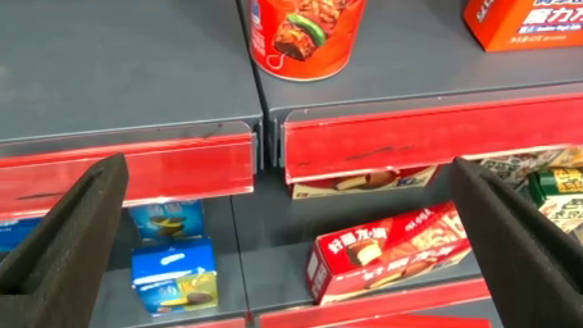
- I need to know: is the point at (520, 281) over 14 centimeters from the camera? (yes/no)
= No
- What depth would a depth sensor at the camera report for the red can? (in centimeters) Leave out the unit.
= 22.6
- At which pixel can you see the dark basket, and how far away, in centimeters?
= Not in view
- Find the depth of the point at (423, 96). (in centimeters) Leave out the unit.
= 27.1
